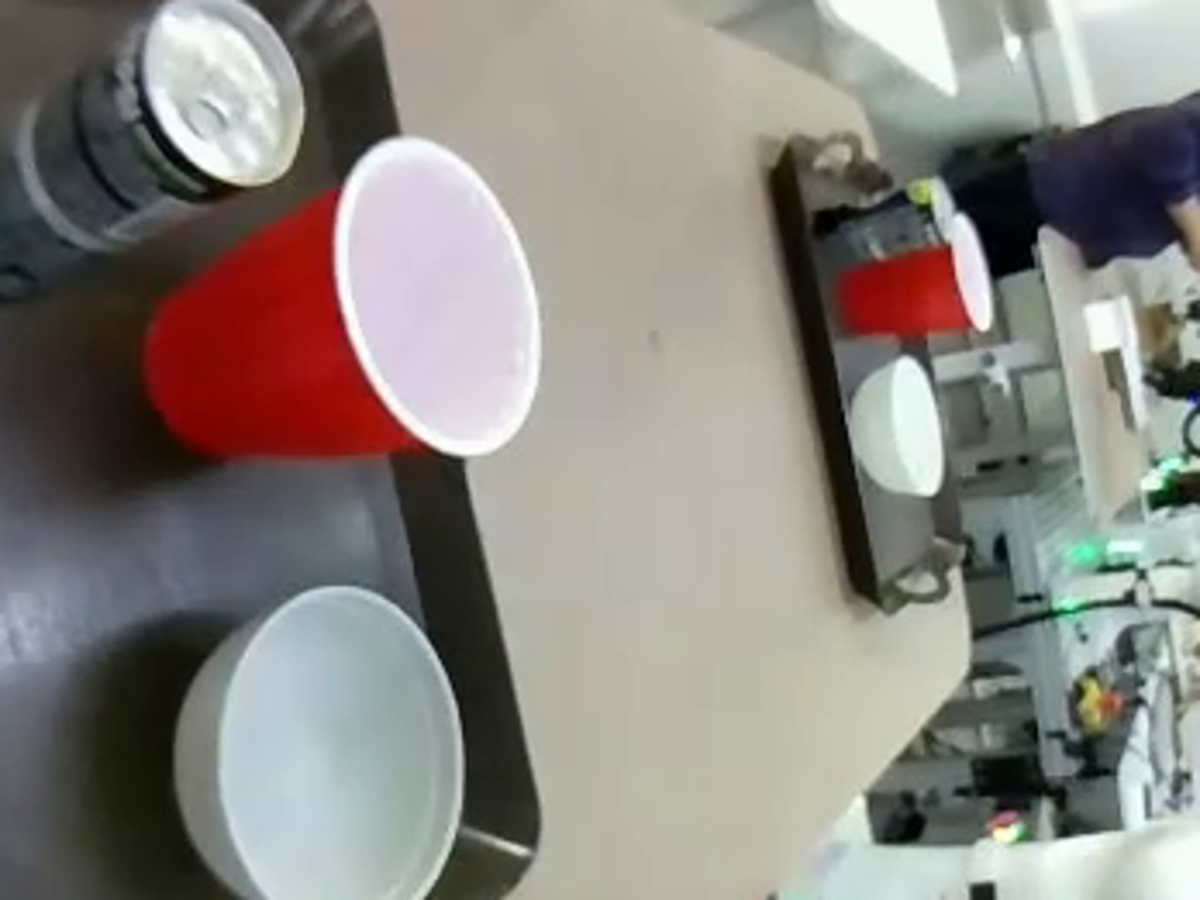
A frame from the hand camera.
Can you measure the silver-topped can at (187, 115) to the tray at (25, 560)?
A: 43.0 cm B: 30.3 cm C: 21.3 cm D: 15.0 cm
D: 15.0 cm

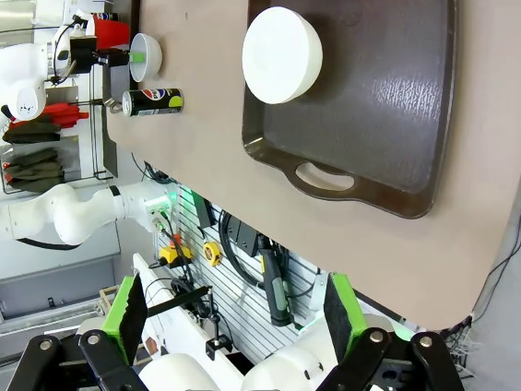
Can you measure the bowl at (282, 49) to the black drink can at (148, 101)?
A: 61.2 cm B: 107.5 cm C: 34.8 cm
C: 34.8 cm

